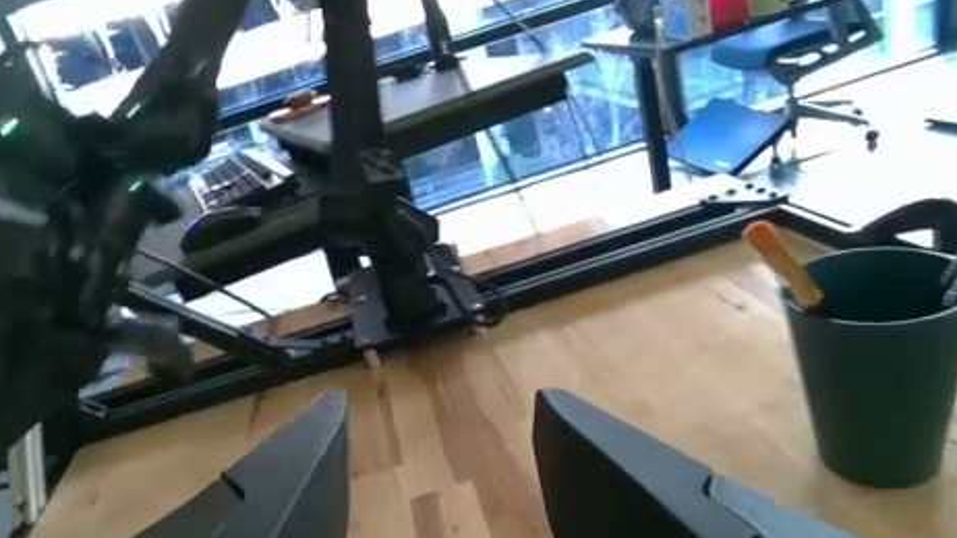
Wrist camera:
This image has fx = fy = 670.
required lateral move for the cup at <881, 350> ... right
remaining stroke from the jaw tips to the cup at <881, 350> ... 181 millimeters
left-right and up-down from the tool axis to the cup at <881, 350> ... right 214 millimeters, down 74 millimeters
